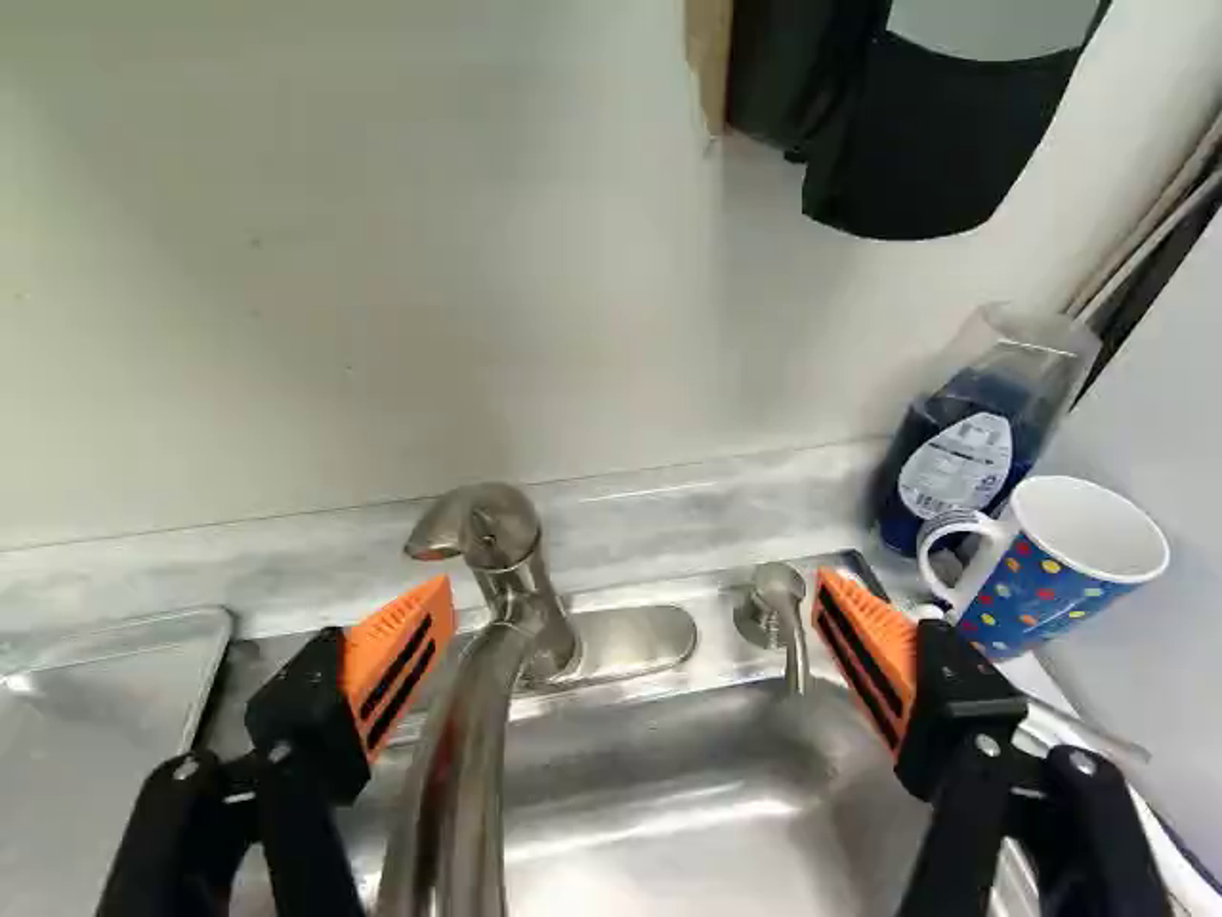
object length the bottle at column 1012, row 371 (cm) ... 20.6
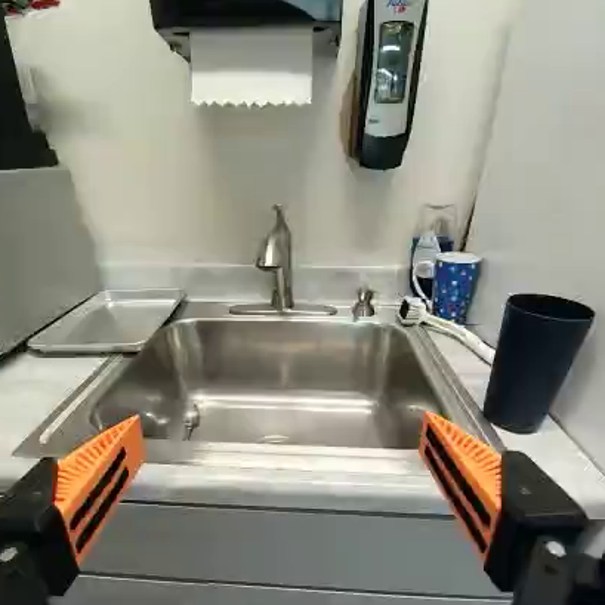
object length the dark cup at column 546, row 329 (cm) ... 18.2
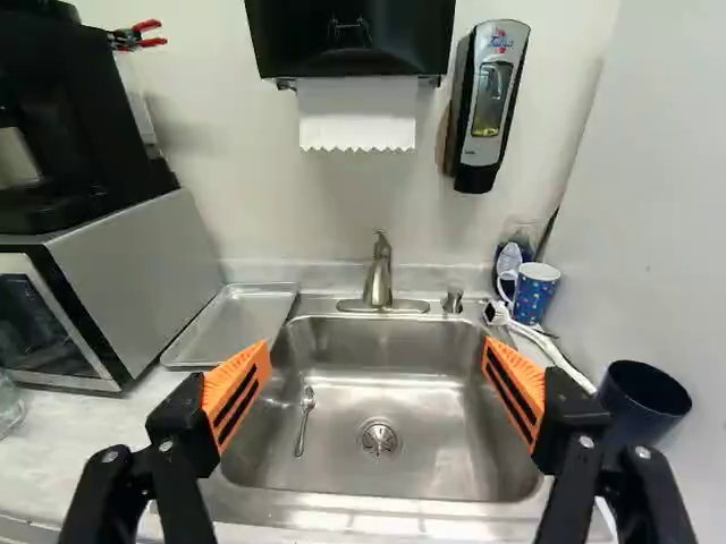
object length the blue cup at column 538, row 278 (cm) ... 15.5
